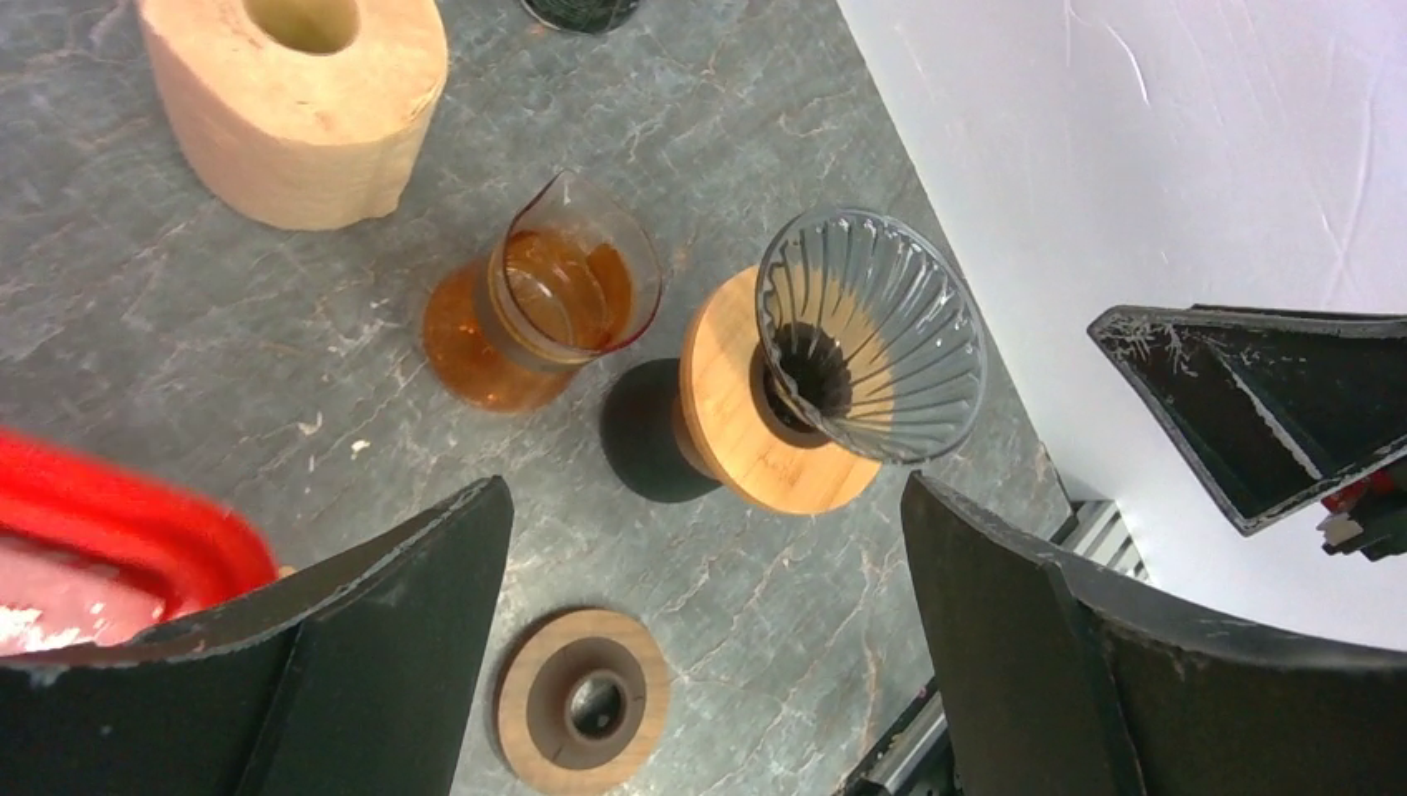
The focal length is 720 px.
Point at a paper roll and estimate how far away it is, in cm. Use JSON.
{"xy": [301, 82], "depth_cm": 27.6}
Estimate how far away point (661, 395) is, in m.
0.401
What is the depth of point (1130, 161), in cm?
55.0
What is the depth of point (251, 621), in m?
0.074
